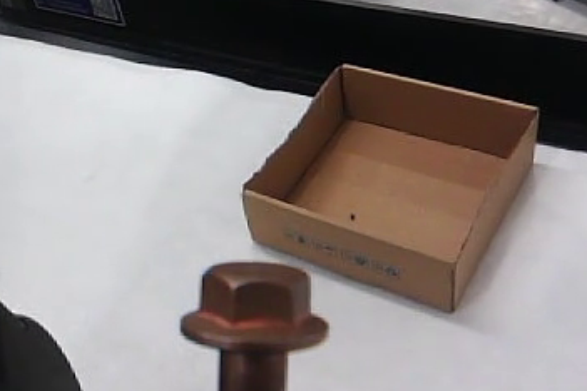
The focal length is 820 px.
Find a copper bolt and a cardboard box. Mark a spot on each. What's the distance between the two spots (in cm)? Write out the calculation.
Copper bolt: pixel (256, 318), depth ≈ 10.6 cm
Cardboard box: pixel (390, 189), depth ≈ 58.5 cm
Offset across the image ≈ 10.6 cm
Depth offset = 58.5 - 10.6 = 47.9 cm
Straight-line distance = √(offset across the image² + depth offset²) = √(10.6² + 47.9²) = 49.1 cm
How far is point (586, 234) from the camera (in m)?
0.54
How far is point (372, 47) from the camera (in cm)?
68.4
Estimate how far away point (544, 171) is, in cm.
57.8
